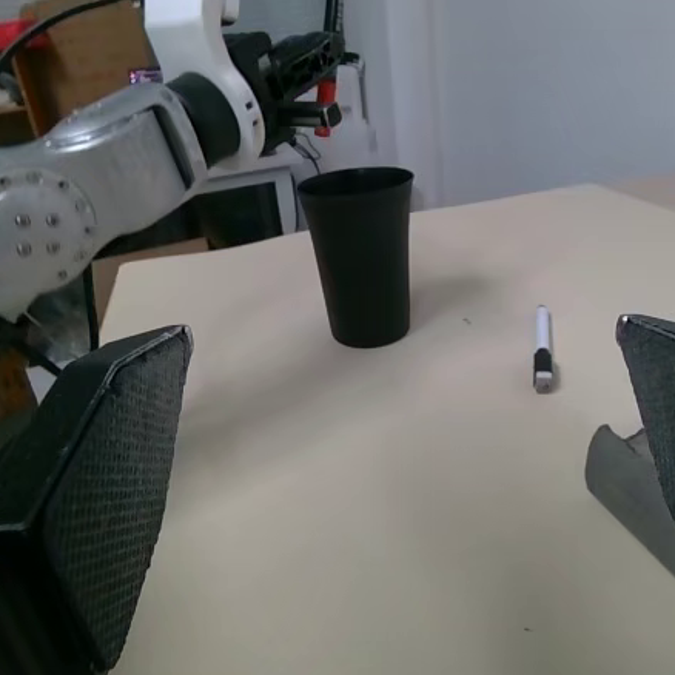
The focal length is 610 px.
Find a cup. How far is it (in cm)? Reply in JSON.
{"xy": [358, 255], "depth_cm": 38.7}
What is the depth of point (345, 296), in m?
0.409
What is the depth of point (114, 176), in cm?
26.0
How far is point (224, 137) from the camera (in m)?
0.305
